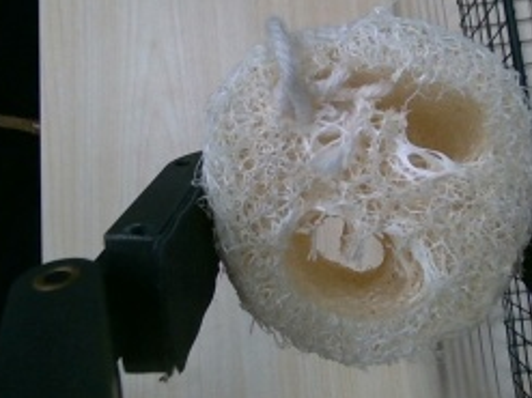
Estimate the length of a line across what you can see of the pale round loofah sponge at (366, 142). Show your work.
Actual size ≈ 5.7 cm
Endpoints: (357, 22), (385, 362)
Apparent size = √((385 - 357)² + (362 - 22)²) = 341 px
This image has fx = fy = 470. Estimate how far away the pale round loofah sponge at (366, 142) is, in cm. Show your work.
Distance = focal length · actual size / apparent size = 470 · 5.7 / 341 = 7.9 cm
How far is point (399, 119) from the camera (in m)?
0.08
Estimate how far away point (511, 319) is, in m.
0.24
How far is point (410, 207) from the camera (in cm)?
7.6
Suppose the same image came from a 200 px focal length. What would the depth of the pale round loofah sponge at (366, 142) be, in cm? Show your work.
Distance = focal length · actual size / apparent size = 200 · 5.7 / 341 = 3.3 cm
